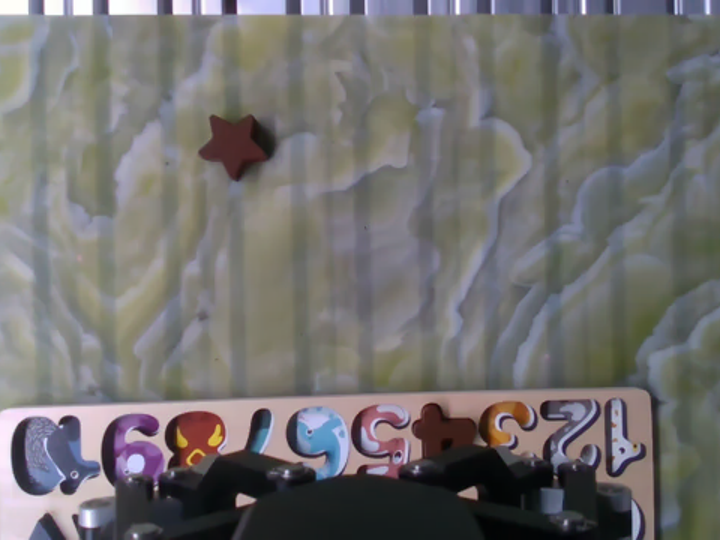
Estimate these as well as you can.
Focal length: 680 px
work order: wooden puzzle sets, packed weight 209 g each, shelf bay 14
Please give distance of the dark reddish-brown star at pixel [233, 146] from the surface at [116, 215]. Measure in cm.
8.6
How far off is the surface at [534, 90] from the surface at [141, 284], in cm?
27.3
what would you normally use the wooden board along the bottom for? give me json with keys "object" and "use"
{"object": "wooden number puzzle board", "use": "helping kids learn numbers and shapes by fitting pieces into matching slots"}
What's the depth of the dark reddish-brown star at pixel [233, 146] in this frame, in cm?
40.9
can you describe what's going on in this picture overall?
a dark gripper at the bottom edge is over a light wooden puzzle board with colorful number shapes, seen upside down. the board sits on a green and grey marble-patterned surface, and a reddish-brown star lies by itself toward the upper left.
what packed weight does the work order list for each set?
209 g each
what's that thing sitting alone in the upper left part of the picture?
it's a small reddish-brown star-shaped piece.
